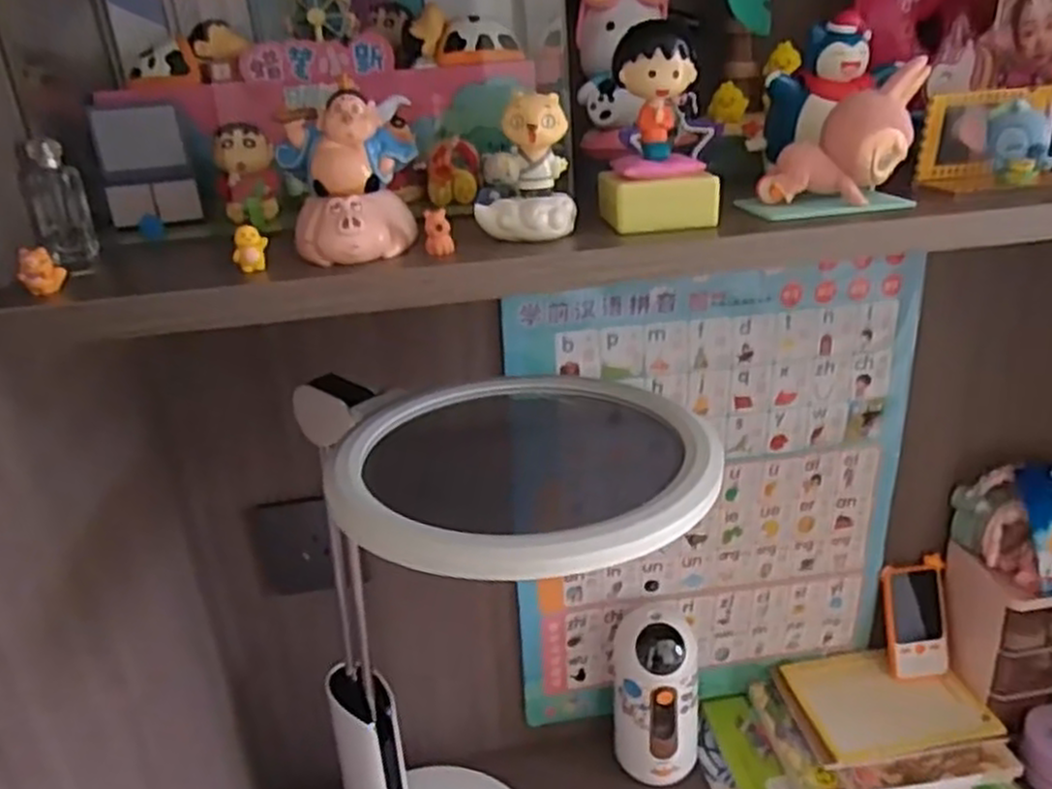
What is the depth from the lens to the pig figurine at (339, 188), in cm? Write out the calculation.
Edge pixels: (347, 86), (347, 265)
Real size across the view ≈ 8.6 cm
Apparent size = 265 - 86 = 179 px
Focal length ≈ 770 px
Depth = focal length · real size / apparent size = 770 · 8.6 / 179 = 37.0 cm
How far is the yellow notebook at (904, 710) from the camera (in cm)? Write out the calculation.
Edge pixels: (778, 667), (1005, 739)
Real size across the view ≈ 24.5 cm
Apparent size = √((1005 - 778)² + (739 - 667)²) = 238 px
Depth = focal length · real size / apparent size = 770 · 24.5 / 238 = 79.3 cm
